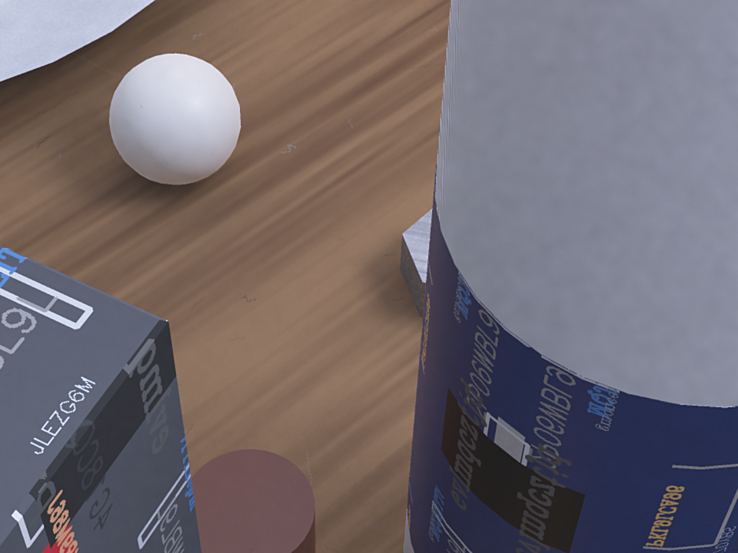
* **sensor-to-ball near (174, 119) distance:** 439 millimetres
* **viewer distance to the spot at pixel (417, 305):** 440 millimetres
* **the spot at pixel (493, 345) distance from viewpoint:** 255 millimetres
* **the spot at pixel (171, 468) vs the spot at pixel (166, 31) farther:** The spot at pixel (166, 31)
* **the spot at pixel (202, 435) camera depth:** 414 millimetres
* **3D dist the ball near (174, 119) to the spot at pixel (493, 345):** 209 millimetres
